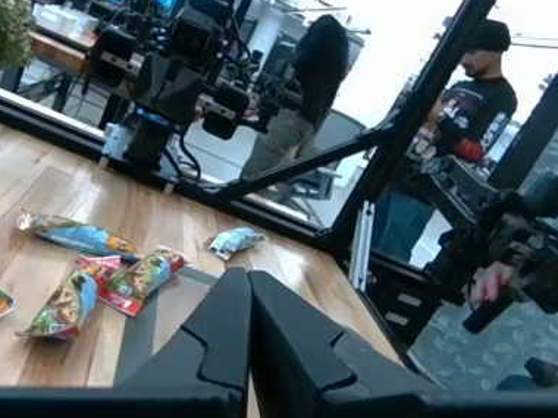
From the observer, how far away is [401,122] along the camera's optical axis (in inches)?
31.20

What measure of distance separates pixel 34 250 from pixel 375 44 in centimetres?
374.3

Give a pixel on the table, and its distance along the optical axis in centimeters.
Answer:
(222, 297), 8.7 centimeters

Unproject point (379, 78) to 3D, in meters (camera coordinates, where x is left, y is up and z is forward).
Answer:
(-0.764, 1.018, 3.854)

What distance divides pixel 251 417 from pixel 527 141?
1.138 m

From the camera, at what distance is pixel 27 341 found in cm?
31.6

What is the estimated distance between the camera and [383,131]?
2.628 ft

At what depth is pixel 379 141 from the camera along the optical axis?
806 millimetres

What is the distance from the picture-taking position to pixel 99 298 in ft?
1.314

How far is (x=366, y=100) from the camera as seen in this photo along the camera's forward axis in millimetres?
3896

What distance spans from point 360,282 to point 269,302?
0.693 metres

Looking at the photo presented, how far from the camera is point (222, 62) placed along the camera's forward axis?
1.933 ft

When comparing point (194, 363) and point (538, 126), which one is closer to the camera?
point (194, 363)

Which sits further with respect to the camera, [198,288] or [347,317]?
[347,317]

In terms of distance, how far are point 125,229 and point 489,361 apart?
1.619 meters

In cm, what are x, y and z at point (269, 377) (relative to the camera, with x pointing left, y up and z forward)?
(0.2, -2.9, 8.2)

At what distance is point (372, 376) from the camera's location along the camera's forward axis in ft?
0.204

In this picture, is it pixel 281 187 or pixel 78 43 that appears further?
pixel 78 43
